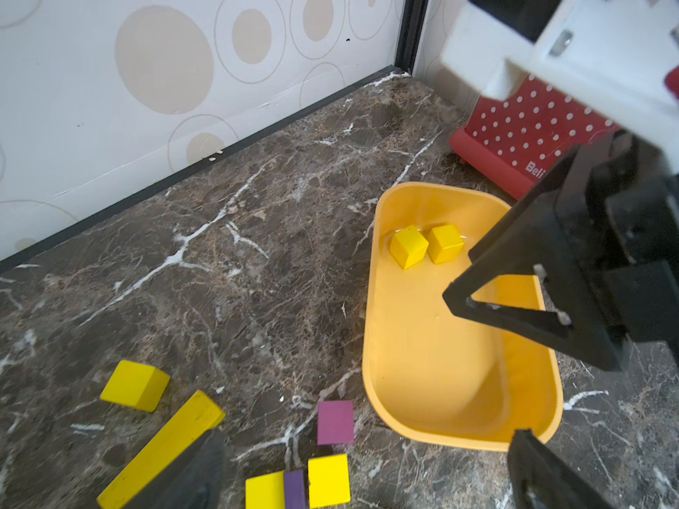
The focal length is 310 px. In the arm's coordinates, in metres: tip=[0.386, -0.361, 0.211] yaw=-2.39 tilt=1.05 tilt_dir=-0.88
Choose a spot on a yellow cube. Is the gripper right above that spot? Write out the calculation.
Yellow cube: pixel (328, 481)
Spot straight below the gripper: (344, 468)
Error right in the image: about -0.012 m
Error up in the image: about -0.007 m
Image right, in the arm's axes = (cos(yaw), sin(yaw)) = (cos(-2.39), sin(-2.39)) = (-0.731, -0.683)
Image up, in the arm's axes = (-sin(yaw), cos(yaw)) = (0.683, -0.731)
Move = error right * image right + error up * image up = -0.012 * (-0.731, -0.683) + (-0.007) * (0.683, -0.731) = (0.004, 0.013) m
Target = tip + move = (0.386, -0.361) + (0.004, 0.013) = (0.390, -0.348) m
Length of the move = sqrt(0.004^2 + 0.013^2) = 0.014 m
Lined up (within 0.02 m)? 0.014 < 0.02, so yes
